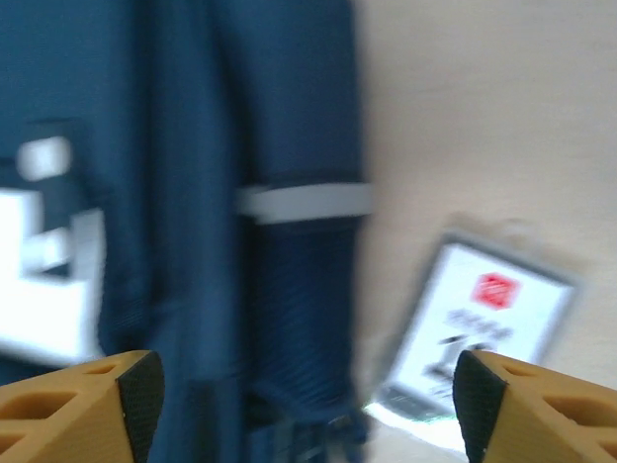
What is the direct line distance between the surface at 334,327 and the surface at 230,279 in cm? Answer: 4.2 centimetres.
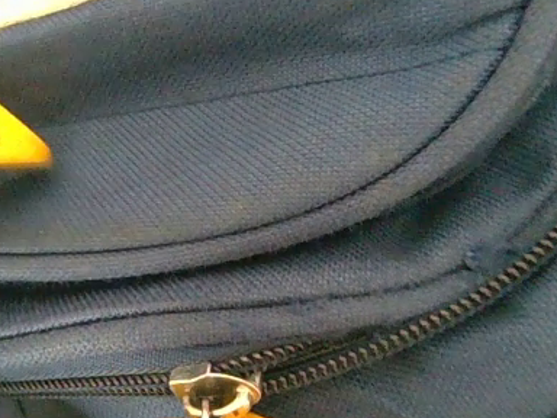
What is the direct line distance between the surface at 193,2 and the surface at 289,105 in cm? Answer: 2.3 centimetres.
